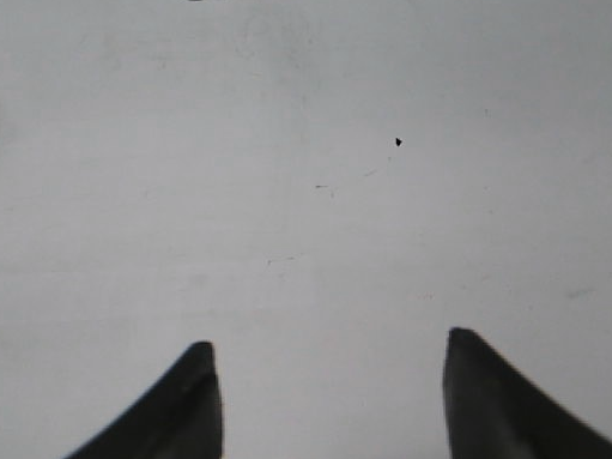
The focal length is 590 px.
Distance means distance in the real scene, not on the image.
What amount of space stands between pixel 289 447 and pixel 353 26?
0.270 metres

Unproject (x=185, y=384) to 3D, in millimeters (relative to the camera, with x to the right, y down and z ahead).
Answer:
(-19, 24, 95)

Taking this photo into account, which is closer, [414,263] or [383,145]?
[414,263]

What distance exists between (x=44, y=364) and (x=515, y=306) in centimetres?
26.3

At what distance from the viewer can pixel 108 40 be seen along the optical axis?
407 millimetres

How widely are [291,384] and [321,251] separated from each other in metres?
0.077

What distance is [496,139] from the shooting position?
0.364 metres

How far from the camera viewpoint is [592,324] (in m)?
0.322

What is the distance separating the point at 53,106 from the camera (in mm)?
392

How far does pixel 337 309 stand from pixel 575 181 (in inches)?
6.43

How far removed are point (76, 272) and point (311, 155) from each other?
0.156 m

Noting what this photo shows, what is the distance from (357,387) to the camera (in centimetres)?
31.9

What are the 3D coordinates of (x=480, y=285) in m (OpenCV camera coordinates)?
(0.099, 0.032, 0.333)

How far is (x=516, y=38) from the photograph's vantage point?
389mm

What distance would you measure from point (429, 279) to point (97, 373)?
19.2 cm

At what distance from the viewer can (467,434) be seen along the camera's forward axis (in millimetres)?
99

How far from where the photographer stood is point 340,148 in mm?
369

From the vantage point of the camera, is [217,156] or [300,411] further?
[217,156]

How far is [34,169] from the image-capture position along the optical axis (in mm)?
377

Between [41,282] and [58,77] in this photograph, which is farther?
[58,77]

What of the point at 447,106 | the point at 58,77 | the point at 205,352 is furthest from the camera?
the point at 58,77

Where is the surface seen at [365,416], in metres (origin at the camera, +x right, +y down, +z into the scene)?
(0.032, 0.099, 0.314)

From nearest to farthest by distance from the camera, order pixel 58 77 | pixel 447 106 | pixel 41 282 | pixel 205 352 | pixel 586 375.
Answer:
pixel 205 352 → pixel 586 375 → pixel 41 282 → pixel 447 106 → pixel 58 77
